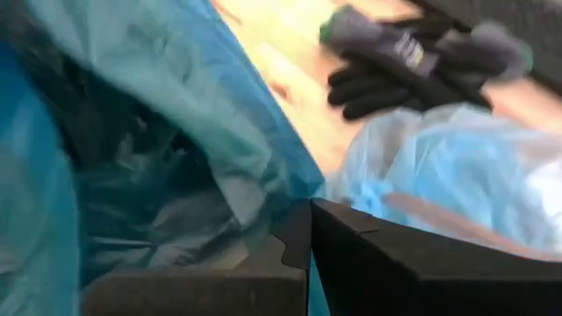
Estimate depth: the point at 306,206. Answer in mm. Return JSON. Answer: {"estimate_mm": 95}
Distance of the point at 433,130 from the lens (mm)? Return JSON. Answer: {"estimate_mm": 196}
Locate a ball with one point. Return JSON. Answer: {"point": null}
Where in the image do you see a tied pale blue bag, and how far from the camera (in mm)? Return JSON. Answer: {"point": [448, 175], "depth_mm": 170}
